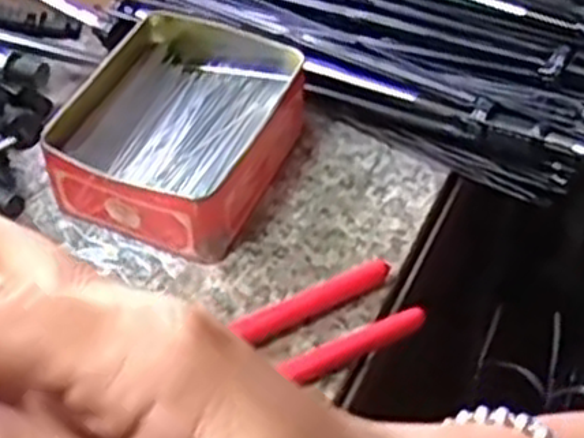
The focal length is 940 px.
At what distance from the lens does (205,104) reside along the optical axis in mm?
510

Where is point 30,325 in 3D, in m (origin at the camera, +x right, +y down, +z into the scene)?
(-0.045, 0.018, 0.162)

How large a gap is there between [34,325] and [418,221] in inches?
13.44

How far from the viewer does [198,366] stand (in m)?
0.170

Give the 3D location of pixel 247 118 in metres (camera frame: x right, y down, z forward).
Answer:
(-0.024, -0.054, 0.501)

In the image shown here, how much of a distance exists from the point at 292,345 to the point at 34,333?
0.919 ft

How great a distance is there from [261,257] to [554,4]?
22.1 centimetres

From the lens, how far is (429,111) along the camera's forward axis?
486 mm

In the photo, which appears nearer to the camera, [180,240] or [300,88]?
[180,240]

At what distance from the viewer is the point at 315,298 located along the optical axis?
446 mm

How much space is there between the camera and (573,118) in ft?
1.585

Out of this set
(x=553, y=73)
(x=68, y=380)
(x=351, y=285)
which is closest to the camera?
(x=68, y=380)

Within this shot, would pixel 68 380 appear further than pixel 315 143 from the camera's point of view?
No

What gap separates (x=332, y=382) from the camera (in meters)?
0.424

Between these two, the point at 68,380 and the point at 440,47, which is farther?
the point at 440,47

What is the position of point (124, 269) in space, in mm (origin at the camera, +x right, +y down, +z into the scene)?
(-83, 25, 466)

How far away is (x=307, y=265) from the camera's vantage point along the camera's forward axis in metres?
0.466

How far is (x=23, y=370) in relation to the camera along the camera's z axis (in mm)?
162

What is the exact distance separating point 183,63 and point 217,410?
1.283ft

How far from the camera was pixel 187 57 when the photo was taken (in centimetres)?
53.4

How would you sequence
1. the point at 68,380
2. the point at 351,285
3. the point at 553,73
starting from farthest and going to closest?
the point at 553,73 → the point at 351,285 → the point at 68,380

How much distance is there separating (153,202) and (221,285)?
0.054m

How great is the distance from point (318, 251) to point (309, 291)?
30 millimetres
